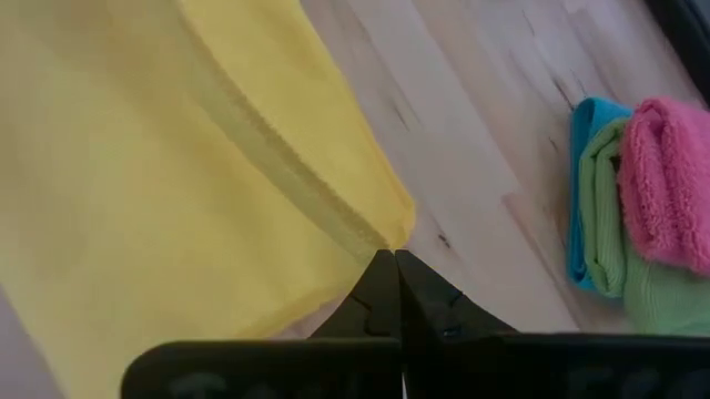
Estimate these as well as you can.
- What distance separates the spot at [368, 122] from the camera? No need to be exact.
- 219 mm
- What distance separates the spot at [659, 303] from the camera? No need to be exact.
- 205 mm
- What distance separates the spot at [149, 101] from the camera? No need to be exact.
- 185 mm
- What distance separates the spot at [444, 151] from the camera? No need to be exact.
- 231 mm
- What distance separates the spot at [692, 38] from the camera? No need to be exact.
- 316 mm
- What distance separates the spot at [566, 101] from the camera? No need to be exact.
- 271 mm
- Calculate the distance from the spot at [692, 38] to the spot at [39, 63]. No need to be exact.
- 480 mm
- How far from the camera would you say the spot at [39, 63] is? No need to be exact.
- 173 mm
